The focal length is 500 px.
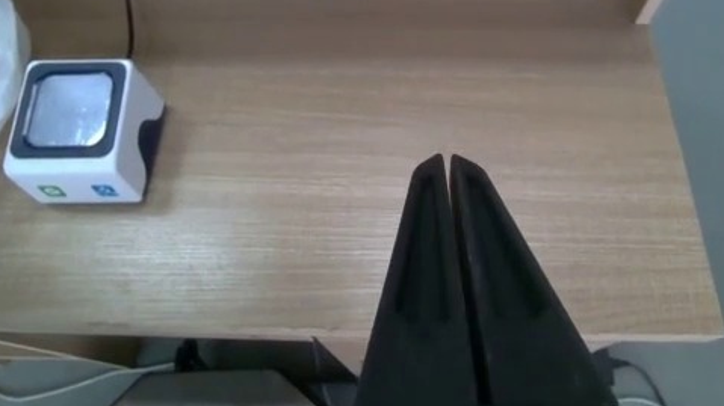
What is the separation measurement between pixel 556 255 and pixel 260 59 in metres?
0.356

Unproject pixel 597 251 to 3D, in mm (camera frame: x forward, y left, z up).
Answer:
(423, -209, -43)

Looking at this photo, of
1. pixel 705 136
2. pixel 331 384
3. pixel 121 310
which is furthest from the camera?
pixel 705 136

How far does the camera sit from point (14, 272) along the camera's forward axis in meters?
0.446

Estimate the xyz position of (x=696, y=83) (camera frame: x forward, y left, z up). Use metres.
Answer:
(1.341, -0.963, 0.345)

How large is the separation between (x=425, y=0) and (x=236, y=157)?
275 mm

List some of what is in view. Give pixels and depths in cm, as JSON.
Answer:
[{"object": "white barcode scanner", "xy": [73, 132], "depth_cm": 43.0}]

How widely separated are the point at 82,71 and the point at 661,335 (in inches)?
21.35

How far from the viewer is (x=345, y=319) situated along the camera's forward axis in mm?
413

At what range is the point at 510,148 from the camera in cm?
46.8

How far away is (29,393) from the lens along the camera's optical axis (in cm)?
110.3

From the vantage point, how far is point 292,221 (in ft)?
1.477

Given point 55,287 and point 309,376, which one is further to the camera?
point 309,376

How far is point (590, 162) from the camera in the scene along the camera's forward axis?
1.504 ft

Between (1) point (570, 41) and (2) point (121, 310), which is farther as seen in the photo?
(1) point (570, 41)

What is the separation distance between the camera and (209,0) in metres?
0.566

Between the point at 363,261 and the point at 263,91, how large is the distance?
208mm

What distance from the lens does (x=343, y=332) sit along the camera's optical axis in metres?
0.419
